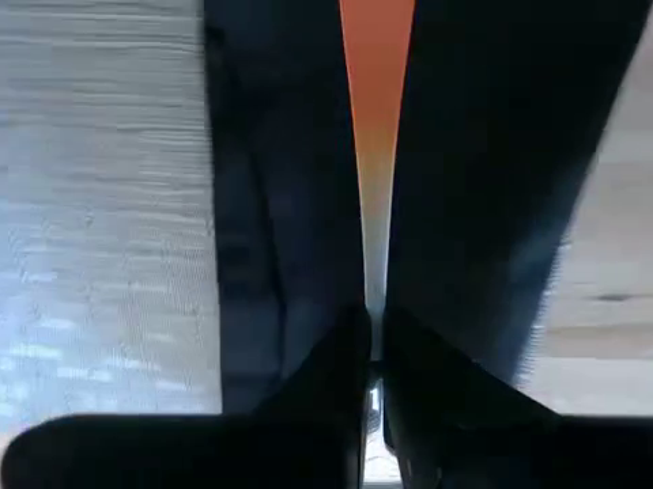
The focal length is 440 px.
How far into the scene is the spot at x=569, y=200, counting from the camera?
roughly 15.1 cm
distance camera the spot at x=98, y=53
roughly 15.5 cm
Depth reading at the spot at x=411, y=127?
roughly 14.8 cm
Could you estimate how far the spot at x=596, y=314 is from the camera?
roughly 16.8 cm
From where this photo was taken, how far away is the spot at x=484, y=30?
roughly 13.3 cm
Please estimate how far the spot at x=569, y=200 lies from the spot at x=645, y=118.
roughly 3.3 cm
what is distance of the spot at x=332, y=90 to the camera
roughly 14.7 cm
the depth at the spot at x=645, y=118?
roughly 13.7 cm
